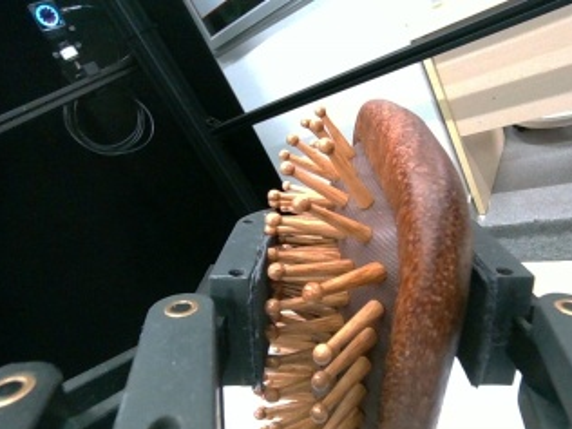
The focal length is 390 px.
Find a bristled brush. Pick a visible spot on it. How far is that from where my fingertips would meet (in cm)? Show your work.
Where the fingertips would meet: at (348, 239), depth ≈ 11.2 cm
Bristled brush: at (368, 227), depth ≈ 9.0 cm
Forward = object depth - fingertip depth = 9.0 - 11.2 = -2.2 cm
Right of the fingertips ≈ 0.3 cm
Down from the fingertips ≈ -0.4 cm
Straight-line distance = sqrt(forward^2 + right^2 + down^2) = sqrt((-2.2)^2 + 0.3^2 + (-0.4)^2) = 2.3 cm
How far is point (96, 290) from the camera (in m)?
1.22
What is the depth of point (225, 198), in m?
1.53
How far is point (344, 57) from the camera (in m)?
1.28
